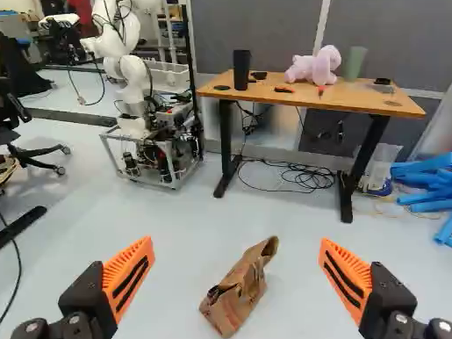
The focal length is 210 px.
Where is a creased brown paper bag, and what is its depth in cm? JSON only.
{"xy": [241, 287], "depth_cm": 75.0}
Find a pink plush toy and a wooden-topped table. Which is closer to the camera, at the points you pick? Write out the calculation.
Pink plush toy: pixel (317, 67), depth ~ 110.3 cm
Wooden-topped table: pixel (369, 104), depth ~ 93.4 cm
Depths: 93.4 < 110.3
Answer: wooden-topped table
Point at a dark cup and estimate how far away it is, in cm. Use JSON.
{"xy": [240, 70], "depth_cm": 95.6}
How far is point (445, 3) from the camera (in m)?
0.980
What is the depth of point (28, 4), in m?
4.385
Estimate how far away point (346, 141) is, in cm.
155.6
